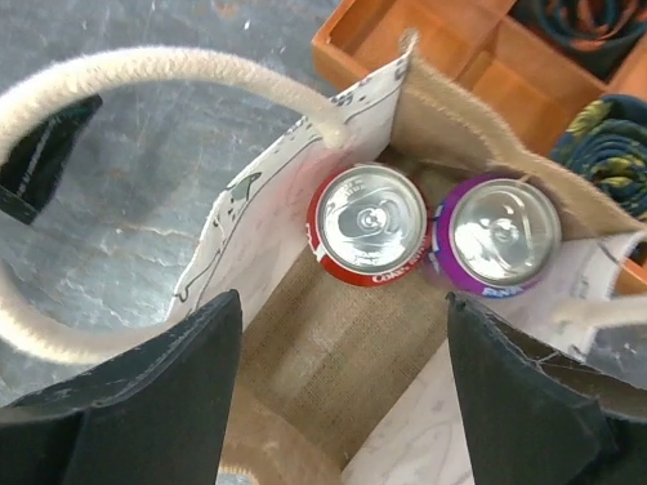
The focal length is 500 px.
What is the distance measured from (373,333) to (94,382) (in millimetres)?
279

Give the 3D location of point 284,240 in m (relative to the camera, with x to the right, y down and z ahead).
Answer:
(-0.024, -0.001, 0.320)

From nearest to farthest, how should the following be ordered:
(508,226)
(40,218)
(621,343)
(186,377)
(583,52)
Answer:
(186,377), (508,226), (583,52), (621,343), (40,218)

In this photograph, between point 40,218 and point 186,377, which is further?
point 40,218

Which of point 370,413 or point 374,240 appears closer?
point 374,240

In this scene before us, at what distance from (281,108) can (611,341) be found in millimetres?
288

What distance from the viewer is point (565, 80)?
12.93 inches

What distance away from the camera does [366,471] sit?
0.289m

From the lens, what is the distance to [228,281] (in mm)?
263

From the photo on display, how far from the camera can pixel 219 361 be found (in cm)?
12.4

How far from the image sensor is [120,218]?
0.369 m

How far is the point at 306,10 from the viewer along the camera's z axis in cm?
37.7

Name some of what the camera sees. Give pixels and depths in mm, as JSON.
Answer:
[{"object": "purple can", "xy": [499, 232], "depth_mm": 241}, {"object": "red can", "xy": [369, 225], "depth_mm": 245}]

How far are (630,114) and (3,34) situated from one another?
44.5 cm

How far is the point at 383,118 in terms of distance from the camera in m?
0.261

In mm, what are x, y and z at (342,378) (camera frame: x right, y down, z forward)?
(13, 95, 348)

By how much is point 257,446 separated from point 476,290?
12.9cm

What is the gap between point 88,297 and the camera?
1.196 feet
